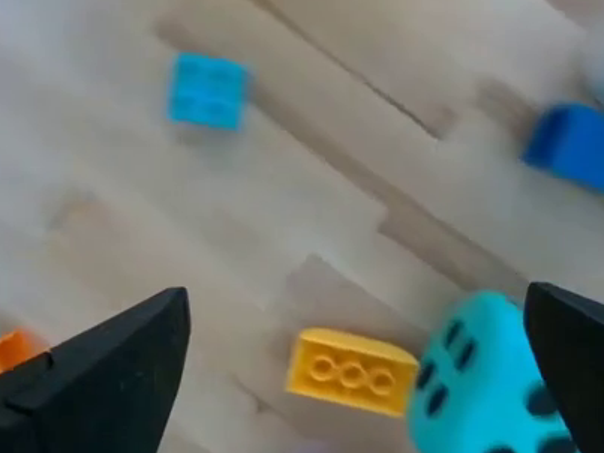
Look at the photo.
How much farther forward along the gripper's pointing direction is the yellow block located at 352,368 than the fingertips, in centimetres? 12.2
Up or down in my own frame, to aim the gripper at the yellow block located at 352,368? down
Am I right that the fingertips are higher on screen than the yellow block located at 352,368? yes
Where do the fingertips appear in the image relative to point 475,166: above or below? below
